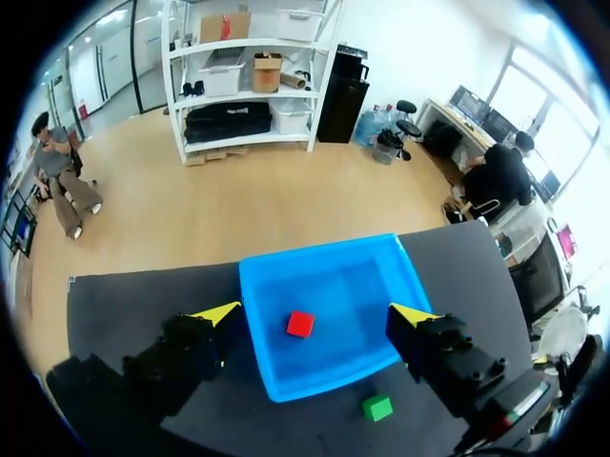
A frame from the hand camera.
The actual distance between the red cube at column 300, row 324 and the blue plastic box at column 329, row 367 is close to 7.9 cm.
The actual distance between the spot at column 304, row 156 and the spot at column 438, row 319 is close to 169.3 cm.
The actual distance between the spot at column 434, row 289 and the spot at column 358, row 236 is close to 95.7 cm.
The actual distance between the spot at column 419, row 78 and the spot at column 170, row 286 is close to 253.6 cm.
